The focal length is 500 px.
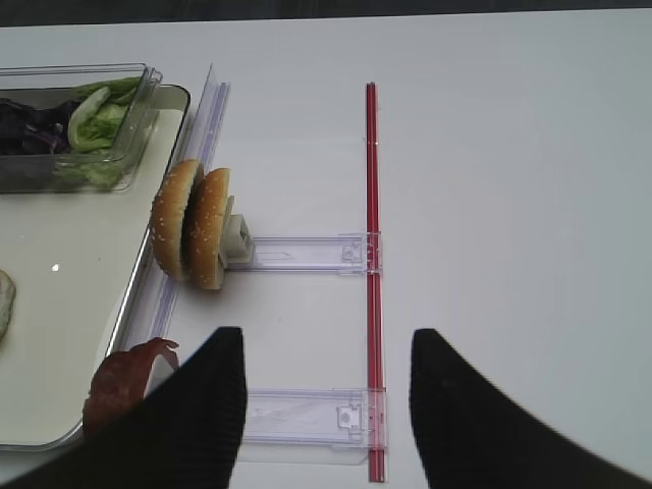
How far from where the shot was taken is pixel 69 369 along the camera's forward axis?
0.363 m

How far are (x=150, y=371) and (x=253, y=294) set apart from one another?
115 millimetres

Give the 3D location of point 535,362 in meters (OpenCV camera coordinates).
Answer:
(0.144, 0.093, 0.349)

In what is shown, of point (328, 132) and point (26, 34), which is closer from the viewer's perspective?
point (328, 132)

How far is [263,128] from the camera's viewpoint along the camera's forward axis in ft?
1.689

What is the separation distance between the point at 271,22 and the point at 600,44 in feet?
1.283

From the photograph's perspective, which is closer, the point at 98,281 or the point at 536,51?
the point at 98,281

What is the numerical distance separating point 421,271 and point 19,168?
0.363 m

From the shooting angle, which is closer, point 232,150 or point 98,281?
point 98,281

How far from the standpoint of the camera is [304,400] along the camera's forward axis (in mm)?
340

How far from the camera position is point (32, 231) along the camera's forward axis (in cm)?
44.4

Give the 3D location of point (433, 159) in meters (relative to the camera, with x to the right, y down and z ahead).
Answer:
(0.100, -0.066, 0.474)

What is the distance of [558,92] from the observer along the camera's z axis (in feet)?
1.715

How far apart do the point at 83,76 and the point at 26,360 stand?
29.4 cm

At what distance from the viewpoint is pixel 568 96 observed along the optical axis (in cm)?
51.9

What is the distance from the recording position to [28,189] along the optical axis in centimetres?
47.1

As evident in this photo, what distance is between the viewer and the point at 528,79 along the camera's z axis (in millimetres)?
539

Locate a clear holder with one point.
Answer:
(307,254)
